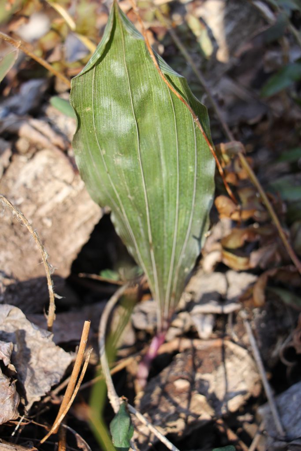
the dry grass stalk at (70, 399) depth value: 20.5 centimeters
the thin branch at (195, 71) depth from viewpoint: 25.7 centimeters
viewer distance to the dead stem at (263, 377): 23.6 centimeters
distant one of the brown stick at (73, 373), the purple stem at (149, 358): the purple stem
depth separation the surface at (129, 112) to the surface at (6, 161): 5.8 centimeters
